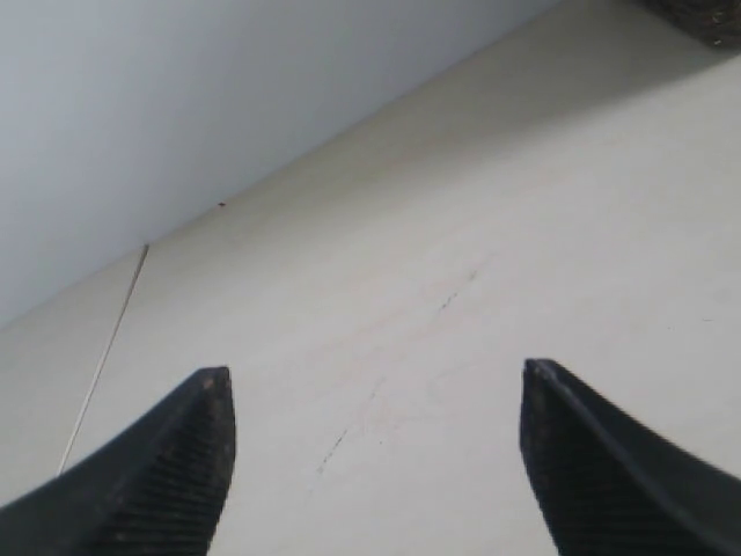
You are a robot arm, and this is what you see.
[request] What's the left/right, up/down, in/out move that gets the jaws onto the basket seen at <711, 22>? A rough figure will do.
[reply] It's 10 inches right, 3 inches up and 14 inches forward.
